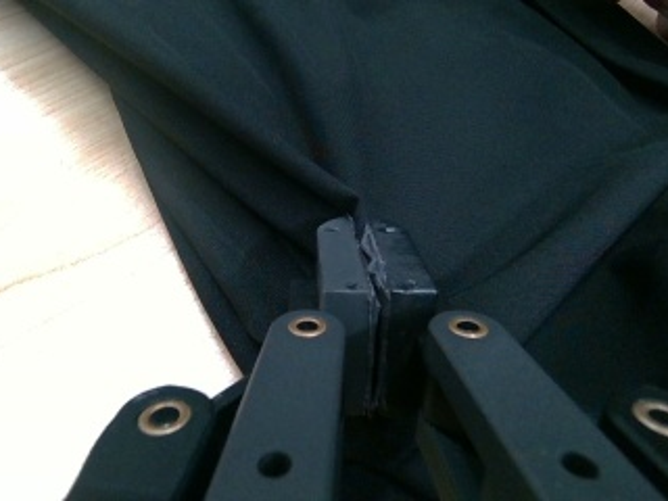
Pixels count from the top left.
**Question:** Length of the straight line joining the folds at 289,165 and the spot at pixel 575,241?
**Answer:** It comes to 4.1 inches.

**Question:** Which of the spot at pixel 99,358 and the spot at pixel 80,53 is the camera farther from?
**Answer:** The spot at pixel 80,53 is further.

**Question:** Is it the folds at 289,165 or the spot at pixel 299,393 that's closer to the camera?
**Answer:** The spot at pixel 299,393 is nearer.

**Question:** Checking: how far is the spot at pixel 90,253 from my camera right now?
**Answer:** 5.3 inches.

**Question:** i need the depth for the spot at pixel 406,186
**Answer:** I'd estimate 6.6 inches.

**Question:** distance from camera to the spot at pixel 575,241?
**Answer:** That's 6.5 inches.

